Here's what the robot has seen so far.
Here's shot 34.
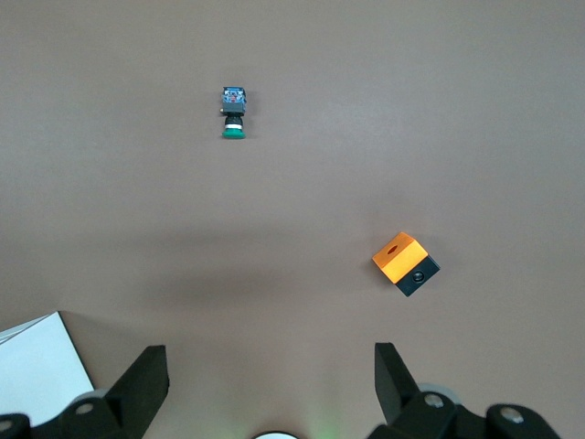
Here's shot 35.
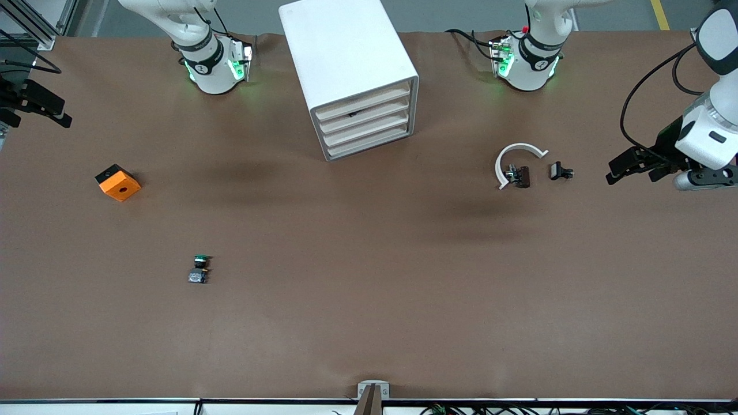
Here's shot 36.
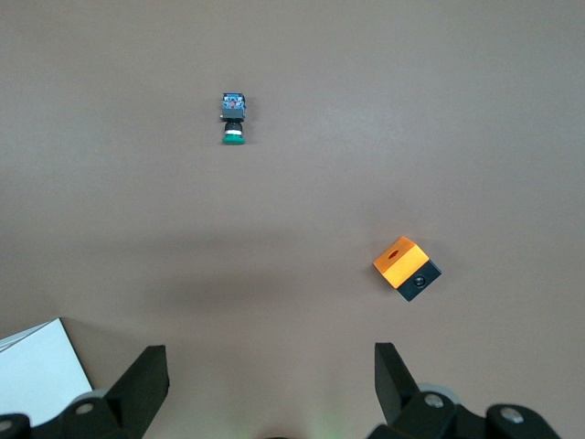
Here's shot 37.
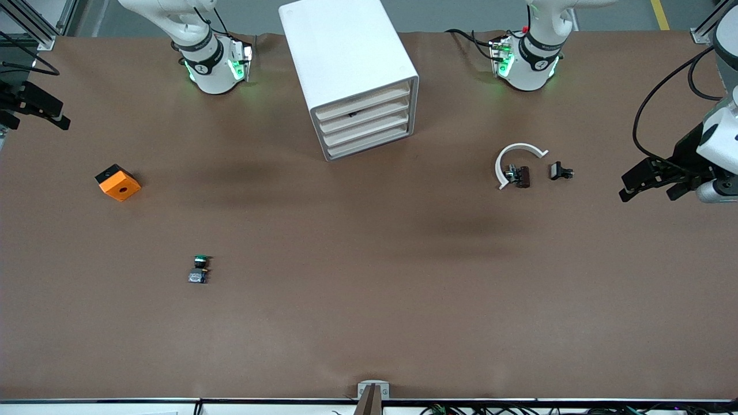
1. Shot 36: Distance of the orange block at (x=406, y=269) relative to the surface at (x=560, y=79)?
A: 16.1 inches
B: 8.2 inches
A
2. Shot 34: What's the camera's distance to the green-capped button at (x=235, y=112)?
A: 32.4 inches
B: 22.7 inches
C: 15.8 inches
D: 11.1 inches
B
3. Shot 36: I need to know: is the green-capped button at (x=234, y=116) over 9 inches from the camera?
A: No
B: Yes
B
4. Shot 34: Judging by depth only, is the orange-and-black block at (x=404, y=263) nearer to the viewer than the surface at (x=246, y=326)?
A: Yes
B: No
A
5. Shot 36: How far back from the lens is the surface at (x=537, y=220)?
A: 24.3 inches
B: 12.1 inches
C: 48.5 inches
A
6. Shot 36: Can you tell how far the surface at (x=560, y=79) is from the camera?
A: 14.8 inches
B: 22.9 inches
B
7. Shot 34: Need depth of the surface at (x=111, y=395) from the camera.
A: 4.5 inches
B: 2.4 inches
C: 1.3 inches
A
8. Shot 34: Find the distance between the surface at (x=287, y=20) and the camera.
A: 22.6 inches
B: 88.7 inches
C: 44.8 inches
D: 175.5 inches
A
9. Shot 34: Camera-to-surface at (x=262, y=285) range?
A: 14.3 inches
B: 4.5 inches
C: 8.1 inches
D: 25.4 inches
D
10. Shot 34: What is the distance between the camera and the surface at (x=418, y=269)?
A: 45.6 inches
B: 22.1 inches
B
